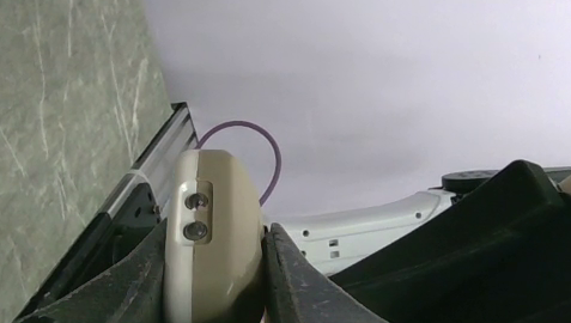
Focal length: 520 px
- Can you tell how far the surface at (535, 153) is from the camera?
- Roughly 0.724 metres from the viewpoint.
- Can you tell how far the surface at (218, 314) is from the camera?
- Roughly 0.102 metres from the viewpoint.
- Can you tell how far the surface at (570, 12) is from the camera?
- Roughly 0.625 metres from the viewpoint.
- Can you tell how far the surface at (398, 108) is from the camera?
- Roughly 0.698 metres from the viewpoint.
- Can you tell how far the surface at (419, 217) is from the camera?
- Roughly 0.489 metres from the viewpoint.
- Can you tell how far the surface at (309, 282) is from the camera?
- Roughly 0.098 metres from the viewpoint.
